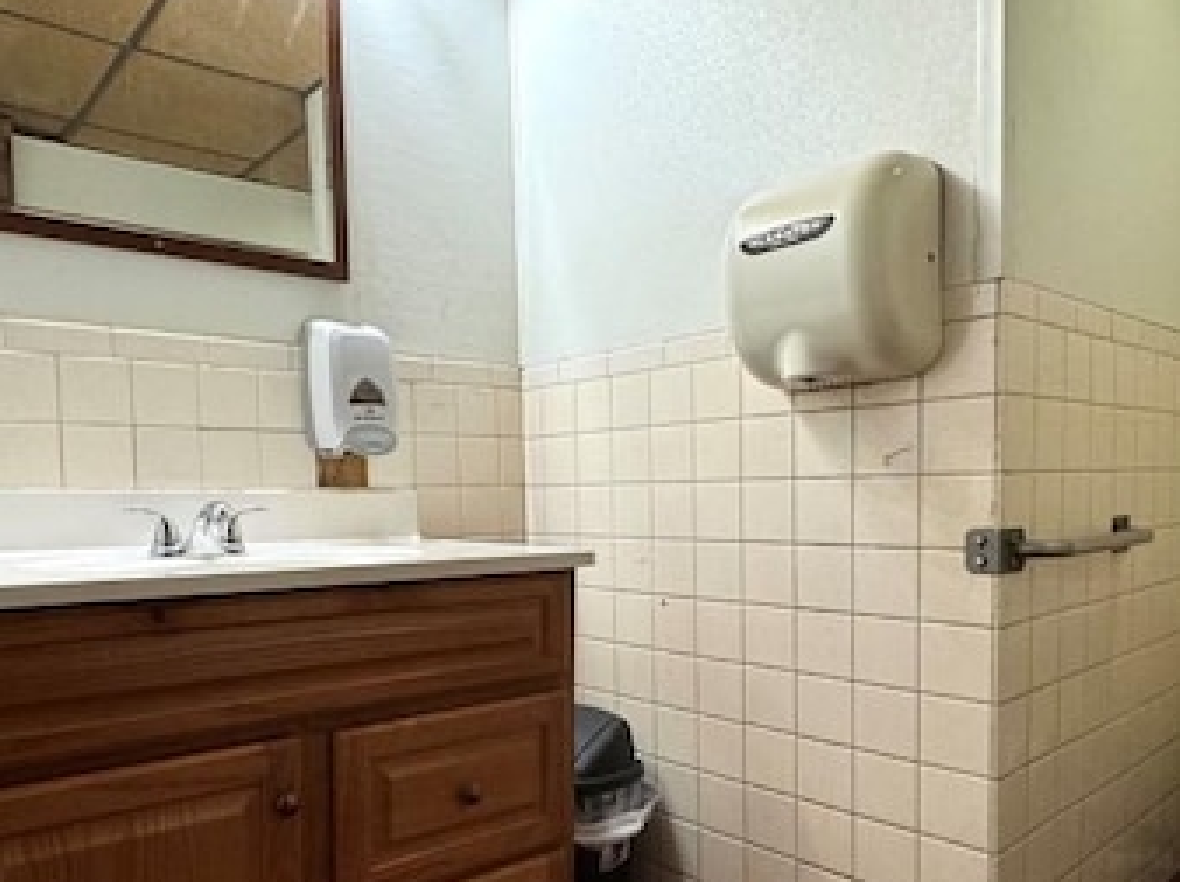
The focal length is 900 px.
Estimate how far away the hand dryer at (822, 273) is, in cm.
124.3
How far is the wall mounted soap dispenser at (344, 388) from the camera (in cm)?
163.2
